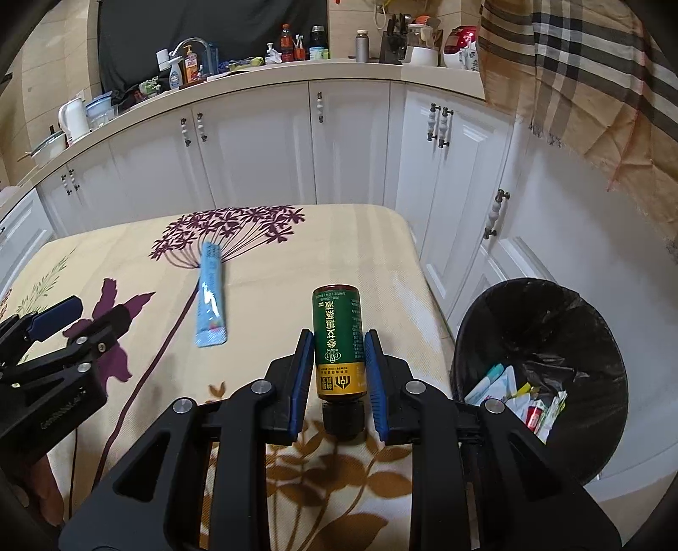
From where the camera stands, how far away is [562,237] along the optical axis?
30.5 cm

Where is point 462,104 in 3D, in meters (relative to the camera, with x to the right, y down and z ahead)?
(0.300, -0.414, 0.492)

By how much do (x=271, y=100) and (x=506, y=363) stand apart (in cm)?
98.7

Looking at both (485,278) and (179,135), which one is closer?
(485,278)

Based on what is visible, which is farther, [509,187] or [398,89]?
[398,89]

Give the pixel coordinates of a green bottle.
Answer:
(338,339)

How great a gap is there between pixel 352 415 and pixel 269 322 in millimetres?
85

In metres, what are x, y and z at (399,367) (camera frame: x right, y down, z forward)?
(0.022, 0.035, 0.090)

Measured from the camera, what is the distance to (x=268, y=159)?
0.914m

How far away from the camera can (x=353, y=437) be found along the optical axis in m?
0.111

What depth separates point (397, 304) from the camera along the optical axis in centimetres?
17.2

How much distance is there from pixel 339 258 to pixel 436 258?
682 millimetres

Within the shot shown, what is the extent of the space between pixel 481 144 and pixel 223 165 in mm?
891

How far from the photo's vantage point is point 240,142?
33.12 inches

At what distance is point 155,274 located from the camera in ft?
0.664

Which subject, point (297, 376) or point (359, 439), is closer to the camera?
point (297, 376)

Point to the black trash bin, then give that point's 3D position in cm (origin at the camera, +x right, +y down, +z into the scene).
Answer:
(538, 305), at (27.9, 4.6, 28.8)

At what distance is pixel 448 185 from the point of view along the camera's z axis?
0.659 metres

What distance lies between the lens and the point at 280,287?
0.187 m
